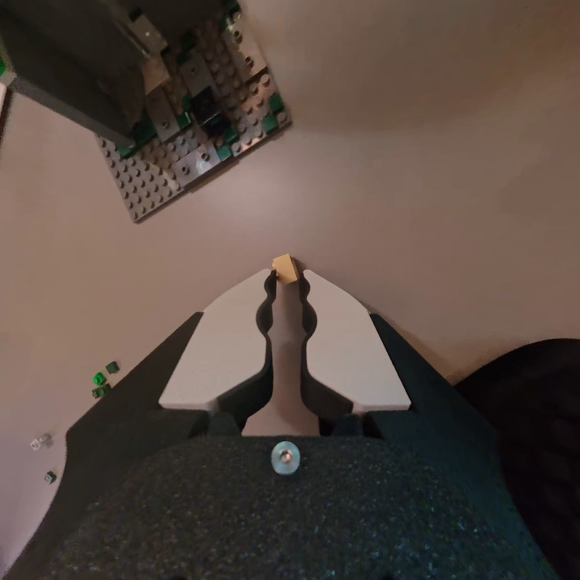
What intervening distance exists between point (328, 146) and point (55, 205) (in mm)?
216

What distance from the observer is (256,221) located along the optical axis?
157mm

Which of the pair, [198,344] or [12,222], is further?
[12,222]

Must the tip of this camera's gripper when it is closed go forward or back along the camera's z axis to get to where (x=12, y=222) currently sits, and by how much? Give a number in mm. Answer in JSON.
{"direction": "forward", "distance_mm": 62}

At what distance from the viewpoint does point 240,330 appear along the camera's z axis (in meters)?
0.085

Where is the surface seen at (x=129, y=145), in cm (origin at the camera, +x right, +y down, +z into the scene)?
(-10.7, -9.6, 16.2)

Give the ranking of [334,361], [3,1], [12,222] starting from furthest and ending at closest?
[12,222] → [3,1] → [334,361]

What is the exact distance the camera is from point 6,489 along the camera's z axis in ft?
0.788

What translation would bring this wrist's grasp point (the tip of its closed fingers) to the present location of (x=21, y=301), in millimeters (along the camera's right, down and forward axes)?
(-233, 19, 68)

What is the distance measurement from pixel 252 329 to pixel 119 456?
0.046 m

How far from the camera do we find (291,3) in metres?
0.139

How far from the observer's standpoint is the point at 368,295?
0.145 meters

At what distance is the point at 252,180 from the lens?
0.508ft

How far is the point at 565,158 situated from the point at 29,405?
420 mm

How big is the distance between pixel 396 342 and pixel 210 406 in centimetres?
6.1

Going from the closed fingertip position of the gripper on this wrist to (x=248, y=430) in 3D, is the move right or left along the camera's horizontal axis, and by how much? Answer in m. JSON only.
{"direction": "left", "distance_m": 0.028}

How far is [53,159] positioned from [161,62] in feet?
0.384

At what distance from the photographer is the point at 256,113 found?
14.7cm

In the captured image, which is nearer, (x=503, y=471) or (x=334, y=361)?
(x=334, y=361)

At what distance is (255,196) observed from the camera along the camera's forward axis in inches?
6.13

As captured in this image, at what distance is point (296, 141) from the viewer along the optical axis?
146 mm

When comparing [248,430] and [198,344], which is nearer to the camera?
[198,344]

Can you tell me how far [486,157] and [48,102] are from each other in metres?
0.220

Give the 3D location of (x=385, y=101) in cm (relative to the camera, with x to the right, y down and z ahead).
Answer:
(5.2, -10.3, 13.3)

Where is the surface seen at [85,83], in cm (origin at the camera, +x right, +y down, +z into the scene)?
(-11.9, -12.0, 14.2)

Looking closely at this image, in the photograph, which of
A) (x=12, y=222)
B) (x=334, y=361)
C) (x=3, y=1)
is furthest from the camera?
(x=12, y=222)

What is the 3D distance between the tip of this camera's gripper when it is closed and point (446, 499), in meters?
0.114
